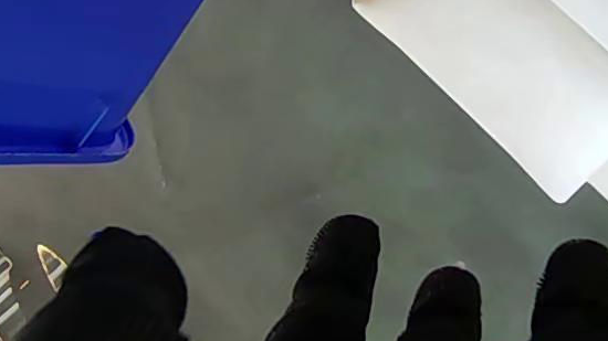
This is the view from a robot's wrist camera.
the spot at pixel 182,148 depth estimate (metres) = 0.70
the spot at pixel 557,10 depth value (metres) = 0.57
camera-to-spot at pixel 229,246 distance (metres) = 0.68
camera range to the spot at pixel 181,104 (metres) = 0.69
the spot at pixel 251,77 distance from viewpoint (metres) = 0.67
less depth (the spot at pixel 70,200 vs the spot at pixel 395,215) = spot at pixel 395,215
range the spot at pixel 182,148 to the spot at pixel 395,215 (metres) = 0.25
